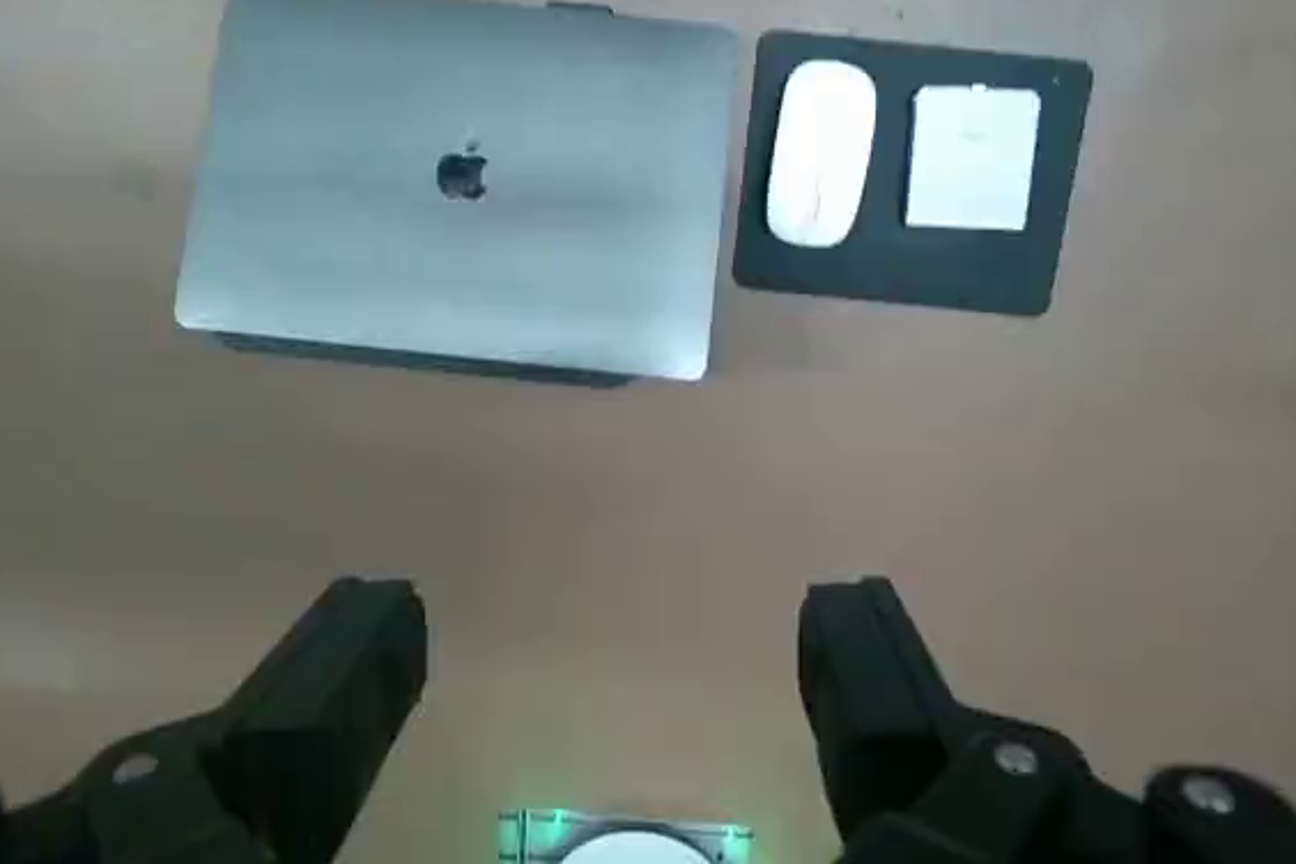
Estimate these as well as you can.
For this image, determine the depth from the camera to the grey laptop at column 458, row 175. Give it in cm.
Roughly 51.4 centimetres.
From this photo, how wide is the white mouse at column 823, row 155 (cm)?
Roughly 6.0 centimetres.
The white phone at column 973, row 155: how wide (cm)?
Roughly 7.7 centimetres.
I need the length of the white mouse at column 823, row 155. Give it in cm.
Roughly 11.2 centimetres.
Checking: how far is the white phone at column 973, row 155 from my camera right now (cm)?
Roughly 55.4 centimetres.
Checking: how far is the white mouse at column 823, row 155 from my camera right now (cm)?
Roughly 53.9 centimetres.
